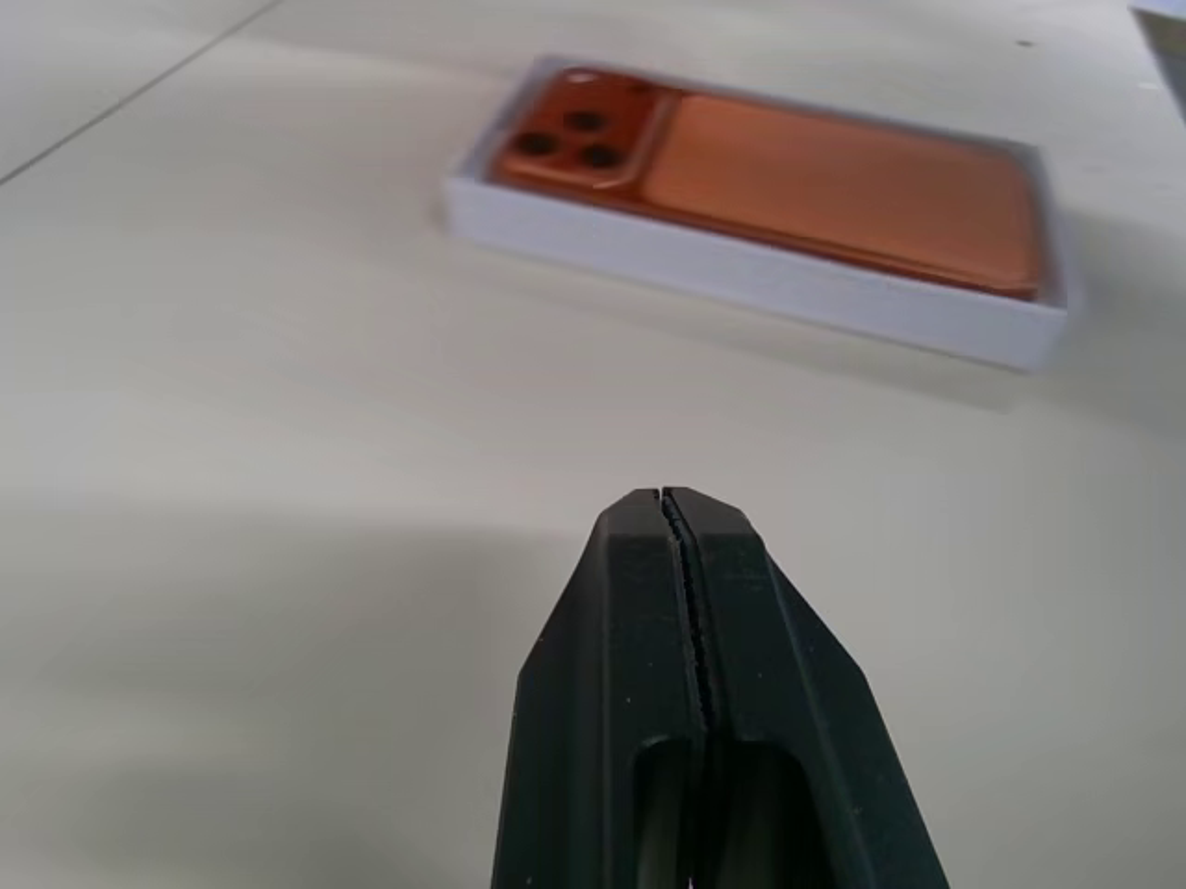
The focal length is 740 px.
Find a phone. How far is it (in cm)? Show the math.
Location: (697, 143)
Opposite edges: (521, 115), (1038, 232)
Apparent size = √((1038 − 521)² + (232 − 115)²) = 530 px
Physical size ≈ 15.6 cm
Depth = focal length × physical size ÷ apparent size = 740 × 15.6 ÷ 530 = 21.8 cm
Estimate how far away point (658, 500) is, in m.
0.09
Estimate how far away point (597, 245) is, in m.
0.21
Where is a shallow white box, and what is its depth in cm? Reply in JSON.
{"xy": [784, 282], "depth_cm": 20.2}
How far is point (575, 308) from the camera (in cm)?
20.5
